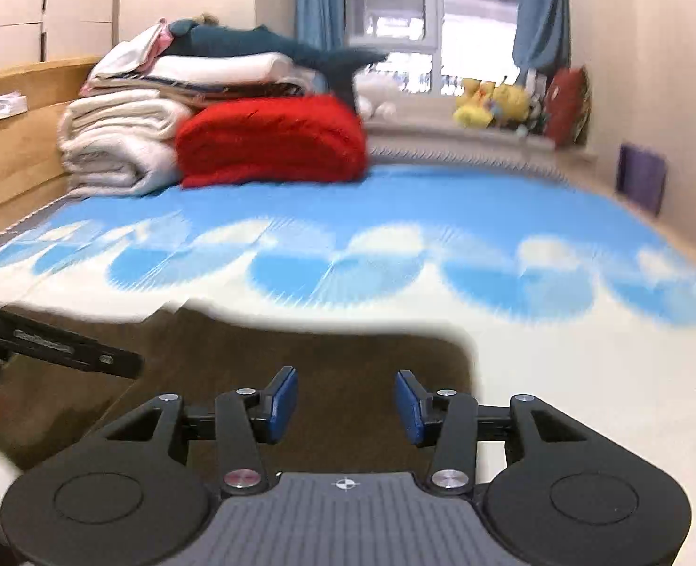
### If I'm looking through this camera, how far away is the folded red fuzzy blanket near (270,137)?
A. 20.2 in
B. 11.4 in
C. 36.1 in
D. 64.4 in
C. 36.1 in

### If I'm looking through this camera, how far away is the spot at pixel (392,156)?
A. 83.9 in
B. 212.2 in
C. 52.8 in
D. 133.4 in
C. 52.8 in

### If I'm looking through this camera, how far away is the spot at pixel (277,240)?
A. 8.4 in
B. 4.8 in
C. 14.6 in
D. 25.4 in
D. 25.4 in

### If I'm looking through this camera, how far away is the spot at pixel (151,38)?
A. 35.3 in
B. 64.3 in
A. 35.3 in

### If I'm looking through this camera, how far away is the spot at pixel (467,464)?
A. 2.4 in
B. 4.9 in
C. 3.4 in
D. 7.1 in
A. 2.4 in

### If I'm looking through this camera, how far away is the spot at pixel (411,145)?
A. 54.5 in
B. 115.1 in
A. 54.5 in

